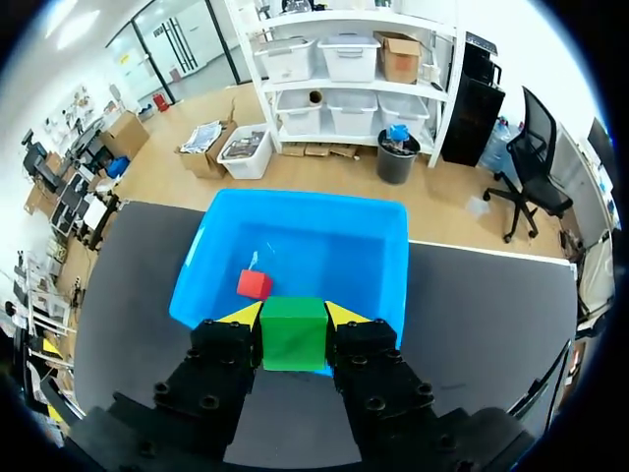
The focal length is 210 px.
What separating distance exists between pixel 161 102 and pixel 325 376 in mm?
4370

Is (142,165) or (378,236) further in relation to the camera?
(142,165)

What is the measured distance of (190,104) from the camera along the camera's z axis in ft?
8.23

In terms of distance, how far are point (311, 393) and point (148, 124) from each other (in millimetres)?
4317

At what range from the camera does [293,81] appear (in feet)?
3.02

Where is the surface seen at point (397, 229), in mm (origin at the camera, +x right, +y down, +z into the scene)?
(92, 0, 188)

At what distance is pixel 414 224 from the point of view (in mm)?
1027

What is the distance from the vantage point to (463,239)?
36.46 inches

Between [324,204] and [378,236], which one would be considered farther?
[378,236]

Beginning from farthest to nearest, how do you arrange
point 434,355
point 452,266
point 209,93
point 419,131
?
point 209,93 → point 419,131 → point 452,266 → point 434,355

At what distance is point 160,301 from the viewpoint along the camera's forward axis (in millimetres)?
262

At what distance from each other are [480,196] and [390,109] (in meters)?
0.84

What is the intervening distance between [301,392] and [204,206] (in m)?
1.38

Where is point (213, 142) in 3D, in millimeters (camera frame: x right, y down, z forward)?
(-611, -601, 1244)

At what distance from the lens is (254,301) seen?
241 millimetres

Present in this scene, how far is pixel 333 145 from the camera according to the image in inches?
52.88

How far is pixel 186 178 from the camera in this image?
1.52 m

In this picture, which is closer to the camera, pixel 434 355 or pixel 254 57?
pixel 434 355

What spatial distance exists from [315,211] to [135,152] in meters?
3.26

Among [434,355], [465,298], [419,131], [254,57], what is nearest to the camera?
[434,355]

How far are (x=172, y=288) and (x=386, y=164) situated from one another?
1137 millimetres

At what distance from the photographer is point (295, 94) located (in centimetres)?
116.8

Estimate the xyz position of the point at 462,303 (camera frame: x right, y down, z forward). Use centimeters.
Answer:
(19.8, 9.2, 19.0)
